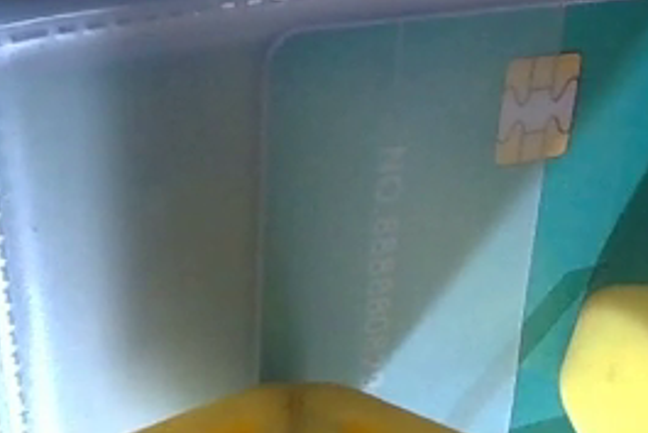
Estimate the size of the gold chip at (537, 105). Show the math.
True size ≈ 1.0 cm
Opposite edges: (530, 161), (544, 57)
Size in the image = √((544 - 530)² + (161 - 57)²) = 105 px
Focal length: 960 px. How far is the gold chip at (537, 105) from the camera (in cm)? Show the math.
Depth = focal length × true size / size in the image = 960 × 1.0 / 105 = 9.1 cm
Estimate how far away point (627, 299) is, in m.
0.098
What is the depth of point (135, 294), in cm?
8.1
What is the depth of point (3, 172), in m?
0.073
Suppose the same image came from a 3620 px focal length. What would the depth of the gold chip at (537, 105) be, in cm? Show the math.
Depth = focal length × true size / size in the image = 3620 × 1.0 / 105 = 34.5 cm
